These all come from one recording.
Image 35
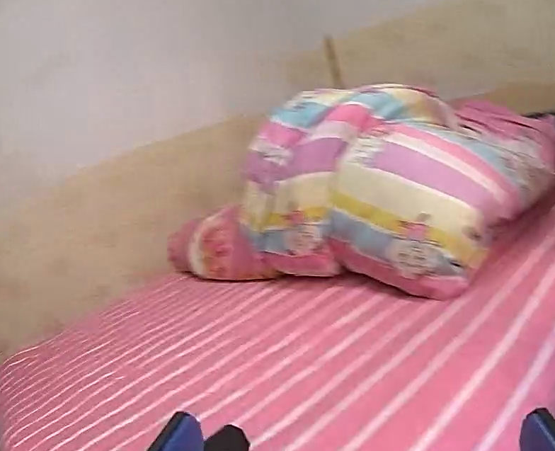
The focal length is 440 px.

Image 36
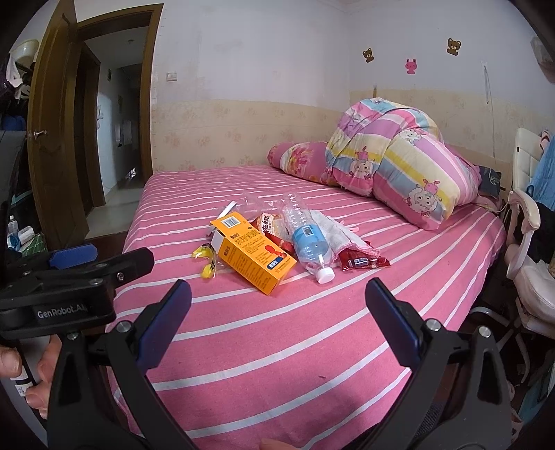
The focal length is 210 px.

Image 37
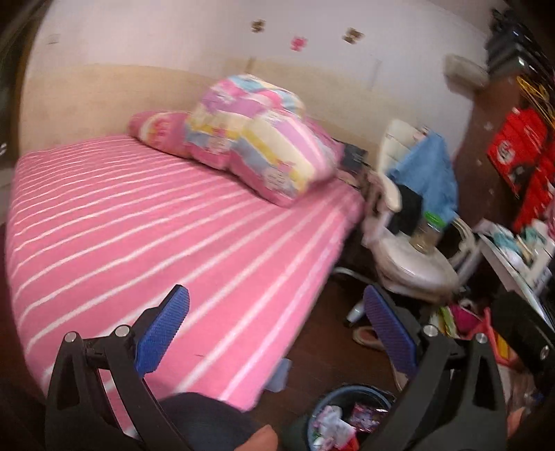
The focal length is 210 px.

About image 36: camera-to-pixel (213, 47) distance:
1.30 meters
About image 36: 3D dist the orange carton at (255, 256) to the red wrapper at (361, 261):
0.21 meters
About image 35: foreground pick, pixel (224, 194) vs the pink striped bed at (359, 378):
the pink striped bed at (359, 378)
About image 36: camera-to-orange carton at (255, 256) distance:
0.33 meters
